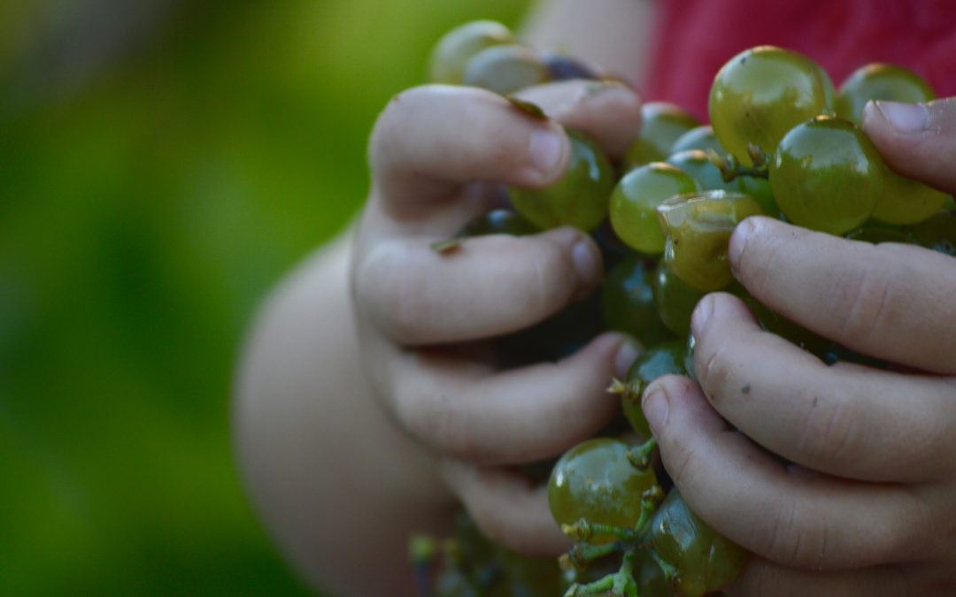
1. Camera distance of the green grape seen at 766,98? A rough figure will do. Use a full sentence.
Seen from the camera, the green grape seen at 766,98 lies at a depth of 20cm.
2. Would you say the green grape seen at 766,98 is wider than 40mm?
no
